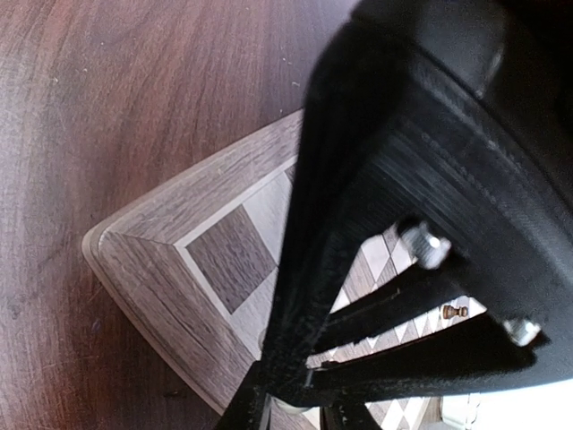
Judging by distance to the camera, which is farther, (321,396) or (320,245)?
(321,396)

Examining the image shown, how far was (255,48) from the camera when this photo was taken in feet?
0.565

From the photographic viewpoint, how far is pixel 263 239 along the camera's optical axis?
0.403 ft

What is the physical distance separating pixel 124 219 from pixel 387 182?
8.1 centimetres

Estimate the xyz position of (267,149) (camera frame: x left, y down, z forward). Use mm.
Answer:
(10, -28, 131)

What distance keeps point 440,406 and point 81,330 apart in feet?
1.505

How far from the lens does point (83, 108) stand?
3.76 inches

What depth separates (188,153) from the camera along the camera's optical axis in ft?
0.427

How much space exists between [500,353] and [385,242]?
0.162 m

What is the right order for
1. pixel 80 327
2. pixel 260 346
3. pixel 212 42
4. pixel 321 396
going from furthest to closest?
pixel 212 42
pixel 260 346
pixel 80 327
pixel 321 396

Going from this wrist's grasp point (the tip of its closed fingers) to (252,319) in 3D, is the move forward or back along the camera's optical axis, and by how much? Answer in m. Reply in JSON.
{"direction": "forward", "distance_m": 0.020}

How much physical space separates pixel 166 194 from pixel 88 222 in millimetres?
34

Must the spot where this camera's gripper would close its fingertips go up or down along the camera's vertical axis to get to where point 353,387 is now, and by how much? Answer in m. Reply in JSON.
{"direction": "up", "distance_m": 0.017}

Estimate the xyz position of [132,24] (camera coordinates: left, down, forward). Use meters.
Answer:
(0.076, -0.090, 0.113)

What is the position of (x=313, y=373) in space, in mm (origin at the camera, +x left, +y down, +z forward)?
(-5, 38, 65)

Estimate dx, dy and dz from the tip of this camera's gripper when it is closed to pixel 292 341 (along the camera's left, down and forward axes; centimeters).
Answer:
(0.1, -3.0, -3.8)

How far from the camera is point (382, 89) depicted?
0.080 ft

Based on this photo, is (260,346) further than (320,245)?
Yes

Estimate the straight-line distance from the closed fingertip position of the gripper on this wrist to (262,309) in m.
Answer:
0.032

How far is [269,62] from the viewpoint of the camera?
0.180 m

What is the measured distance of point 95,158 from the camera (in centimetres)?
9.8

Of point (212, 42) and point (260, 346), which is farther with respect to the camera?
point (212, 42)

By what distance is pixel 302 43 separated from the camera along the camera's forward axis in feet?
0.693

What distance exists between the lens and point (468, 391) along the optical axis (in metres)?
0.044

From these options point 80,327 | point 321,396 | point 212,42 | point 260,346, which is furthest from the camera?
point 212,42

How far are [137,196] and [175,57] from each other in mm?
73
